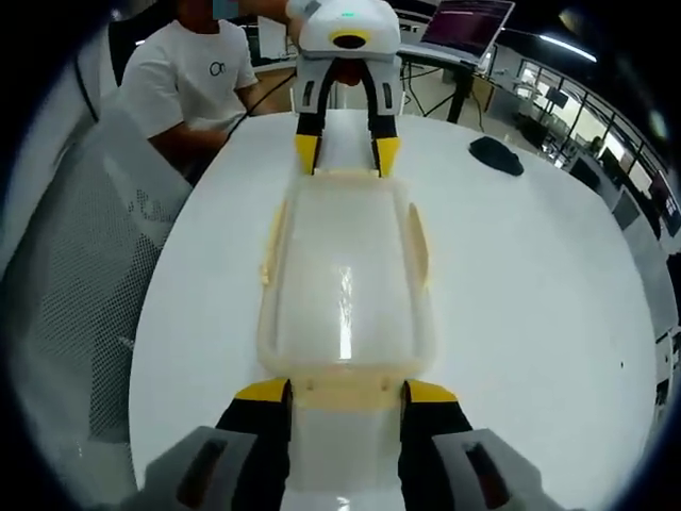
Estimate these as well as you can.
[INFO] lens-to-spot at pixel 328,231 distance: 7 inches.
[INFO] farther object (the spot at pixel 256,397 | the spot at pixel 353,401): The spot at pixel 353,401.
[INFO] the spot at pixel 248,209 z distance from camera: 8 inches.
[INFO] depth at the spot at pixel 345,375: 5 inches.
